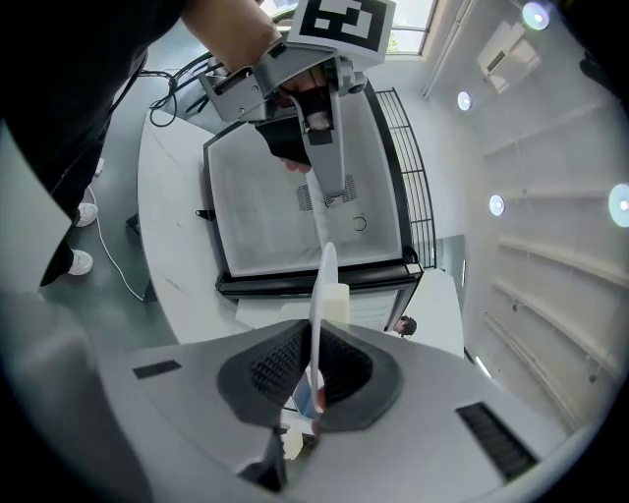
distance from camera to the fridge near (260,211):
0.520 meters
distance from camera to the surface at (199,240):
0.332 meters
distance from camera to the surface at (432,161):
3.178 meters
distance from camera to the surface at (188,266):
0.293 meters
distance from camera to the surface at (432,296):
2.525 meters
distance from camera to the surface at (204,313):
0.306 meters
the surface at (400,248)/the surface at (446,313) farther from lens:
the surface at (446,313)
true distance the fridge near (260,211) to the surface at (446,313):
3.178 meters
